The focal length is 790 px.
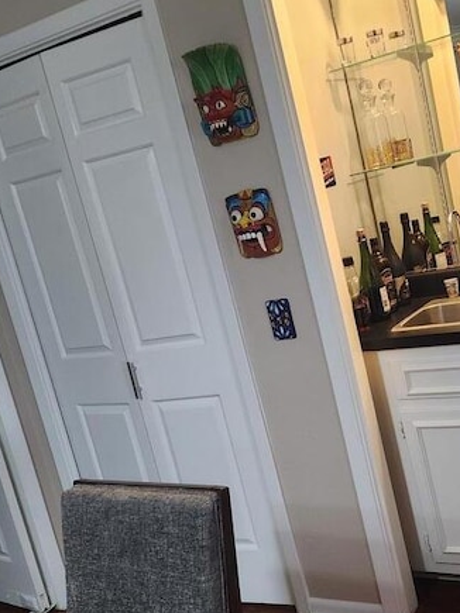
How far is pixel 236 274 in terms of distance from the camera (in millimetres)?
2429

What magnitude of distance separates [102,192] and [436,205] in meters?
1.20

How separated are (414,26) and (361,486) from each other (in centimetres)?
161

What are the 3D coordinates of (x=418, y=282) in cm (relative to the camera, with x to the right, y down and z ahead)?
(70, -9, 291)

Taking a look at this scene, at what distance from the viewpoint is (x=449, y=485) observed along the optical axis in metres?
2.41

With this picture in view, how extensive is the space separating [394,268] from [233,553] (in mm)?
1696

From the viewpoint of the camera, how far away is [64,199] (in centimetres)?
274

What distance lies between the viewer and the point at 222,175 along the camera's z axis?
236cm

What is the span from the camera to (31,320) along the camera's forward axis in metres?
3.00

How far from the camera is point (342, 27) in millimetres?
2862

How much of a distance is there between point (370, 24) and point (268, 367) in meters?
1.32

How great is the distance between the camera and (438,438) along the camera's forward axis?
2390mm

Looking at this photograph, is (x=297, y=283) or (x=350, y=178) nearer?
(x=297, y=283)

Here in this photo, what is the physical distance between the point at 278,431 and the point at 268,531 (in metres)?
0.40

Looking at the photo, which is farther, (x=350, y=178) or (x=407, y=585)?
(x=350, y=178)

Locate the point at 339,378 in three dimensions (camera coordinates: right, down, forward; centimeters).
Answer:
(33, 21, 233)

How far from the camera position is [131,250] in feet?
8.66

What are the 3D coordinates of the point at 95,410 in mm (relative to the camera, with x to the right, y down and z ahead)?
(-487, 383, 2952)

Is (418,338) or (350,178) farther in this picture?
(350,178)

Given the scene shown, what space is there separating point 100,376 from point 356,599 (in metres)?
1.17

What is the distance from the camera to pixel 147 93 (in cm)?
246
